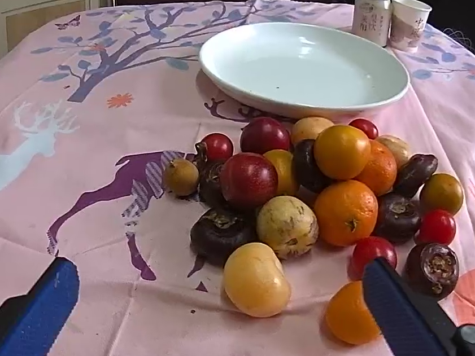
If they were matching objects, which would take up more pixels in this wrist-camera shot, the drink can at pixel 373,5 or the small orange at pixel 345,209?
the small orange

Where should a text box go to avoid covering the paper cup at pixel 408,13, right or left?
left

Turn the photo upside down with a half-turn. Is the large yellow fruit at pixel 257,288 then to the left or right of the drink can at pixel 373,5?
right

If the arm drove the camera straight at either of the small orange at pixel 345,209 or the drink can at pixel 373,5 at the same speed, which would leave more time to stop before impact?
the drink can

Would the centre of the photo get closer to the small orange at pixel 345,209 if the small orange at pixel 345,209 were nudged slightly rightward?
no

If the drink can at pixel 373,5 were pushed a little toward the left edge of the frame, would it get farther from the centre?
no

